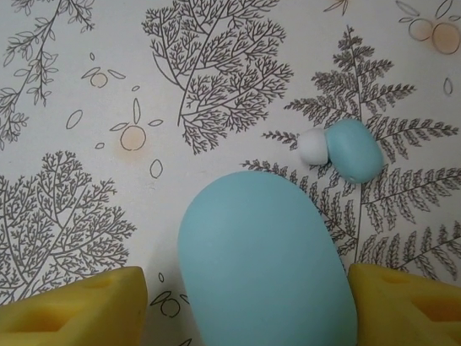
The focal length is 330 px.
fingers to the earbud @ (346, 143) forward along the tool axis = 2.5 cm
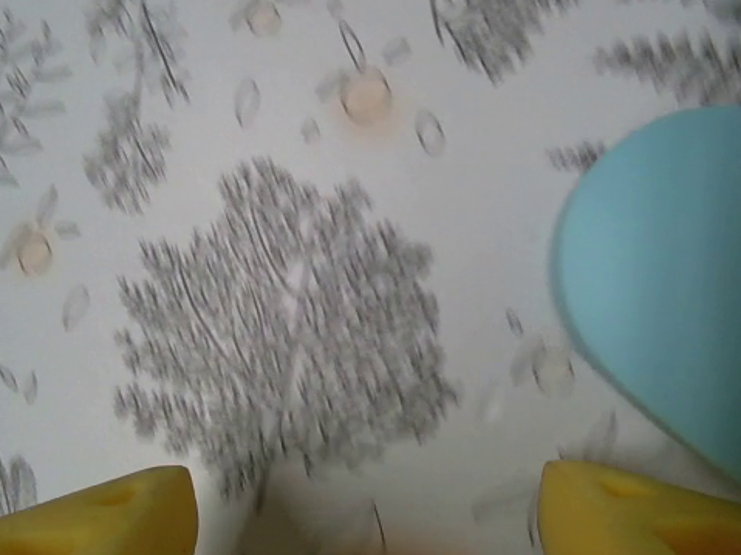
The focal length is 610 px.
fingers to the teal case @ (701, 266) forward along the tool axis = 1.6 cm
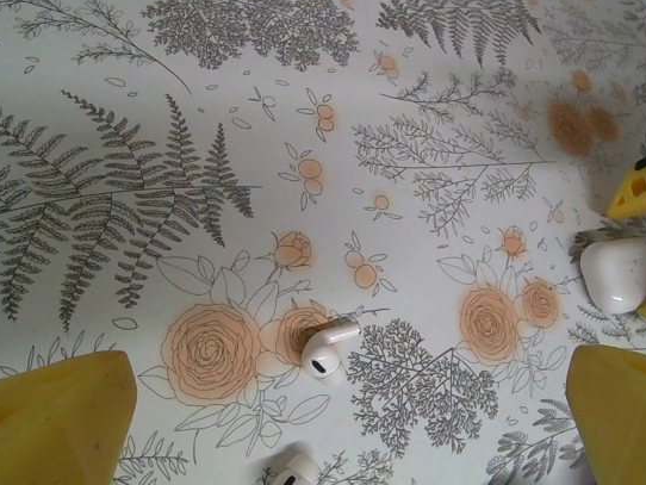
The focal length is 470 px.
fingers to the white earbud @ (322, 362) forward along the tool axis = 7.6 cm
